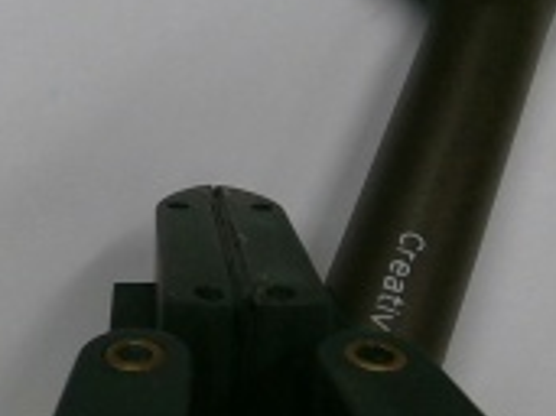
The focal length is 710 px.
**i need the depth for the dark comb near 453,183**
It's about 0.110 metres away.

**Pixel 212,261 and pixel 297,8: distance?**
0.070 metres or so.

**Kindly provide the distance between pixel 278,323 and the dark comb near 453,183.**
Roughly 0.046 metres.

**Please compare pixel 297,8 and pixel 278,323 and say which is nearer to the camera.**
Closer: pixel 278,323

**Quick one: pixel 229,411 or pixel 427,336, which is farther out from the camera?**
Looks like pixel 427,336.

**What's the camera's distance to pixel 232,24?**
It's 0.135 metres away.

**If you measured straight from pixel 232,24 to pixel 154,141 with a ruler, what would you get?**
Approximately 0.029 metres.

